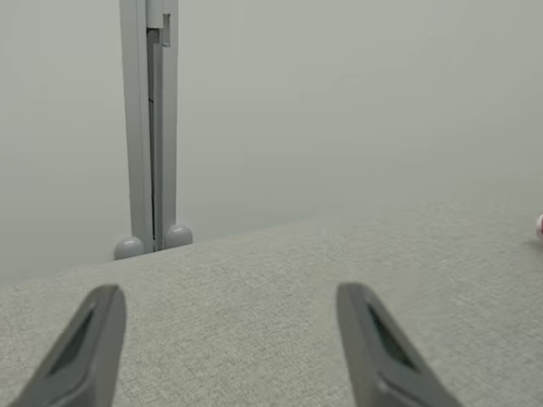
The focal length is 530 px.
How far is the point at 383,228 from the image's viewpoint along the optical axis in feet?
1.489

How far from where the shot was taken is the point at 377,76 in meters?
0.826

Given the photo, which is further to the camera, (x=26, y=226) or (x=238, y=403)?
(x=26, y=226)

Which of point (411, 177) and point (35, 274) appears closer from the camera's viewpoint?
point (35, 274)

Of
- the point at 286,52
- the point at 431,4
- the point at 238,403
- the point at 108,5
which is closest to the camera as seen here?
the point at 238,403

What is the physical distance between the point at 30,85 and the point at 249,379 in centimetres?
44.3

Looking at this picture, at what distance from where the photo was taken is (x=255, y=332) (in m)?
0.288

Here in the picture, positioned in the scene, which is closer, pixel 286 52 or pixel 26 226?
pixel 26 226

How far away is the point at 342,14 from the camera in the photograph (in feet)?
2.463

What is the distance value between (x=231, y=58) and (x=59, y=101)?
0.221 metres

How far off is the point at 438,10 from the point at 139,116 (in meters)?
0.491

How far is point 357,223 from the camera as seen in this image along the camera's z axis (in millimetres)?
458

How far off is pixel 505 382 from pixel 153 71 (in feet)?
1.687

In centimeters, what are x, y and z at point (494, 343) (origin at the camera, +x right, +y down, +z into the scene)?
(12.5, 7.8, 29.5)

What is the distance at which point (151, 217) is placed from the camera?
2.294ft

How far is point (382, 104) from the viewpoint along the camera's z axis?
85.1 centimetres

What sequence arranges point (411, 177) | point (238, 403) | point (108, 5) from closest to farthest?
point (238, 403)
point (108, 5)
point (411, 177)

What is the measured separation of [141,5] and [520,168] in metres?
0.833

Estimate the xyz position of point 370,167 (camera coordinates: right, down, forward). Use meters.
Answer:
(0.163, -0.057, 0.889)

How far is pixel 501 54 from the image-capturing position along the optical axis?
95.9 centimetres

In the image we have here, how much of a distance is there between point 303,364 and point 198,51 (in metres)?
0.485

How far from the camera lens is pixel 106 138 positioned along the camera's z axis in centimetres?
62.4

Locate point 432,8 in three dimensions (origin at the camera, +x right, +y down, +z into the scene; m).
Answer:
(0.241, -0.290, 0.836)
